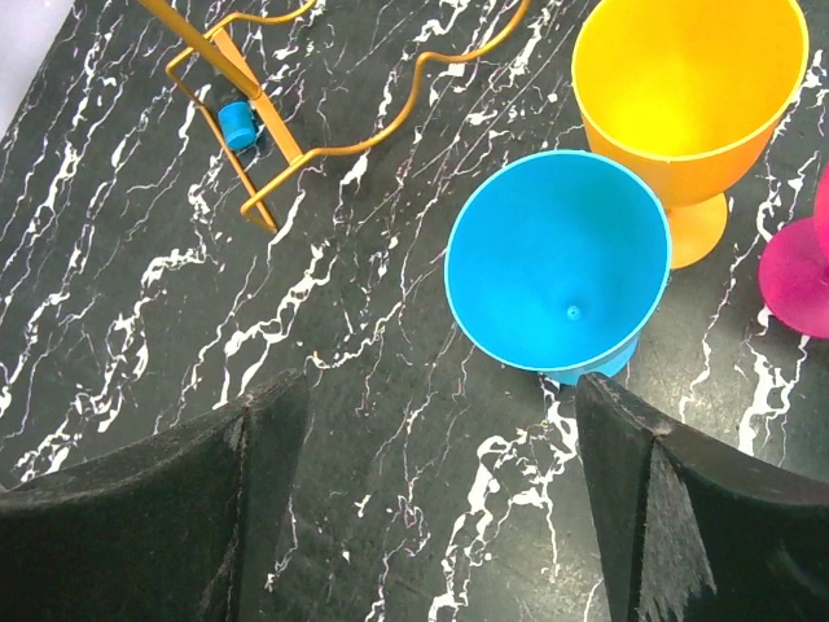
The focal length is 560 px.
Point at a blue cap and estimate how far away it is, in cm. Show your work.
Position in the image: (236, 117)
Opposite edges: (231, 102), (244, 148)
Apparent size = sqrt((244 - 231)^2 + (148 - 102)^2) = 48 px
Real size: about 3.9 cm
Depth = focal length * real size / apparent size = 560 * 3.9 / 48 = 45.5 cm
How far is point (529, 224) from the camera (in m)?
0.253
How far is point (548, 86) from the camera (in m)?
0.401
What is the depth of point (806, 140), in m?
0.348
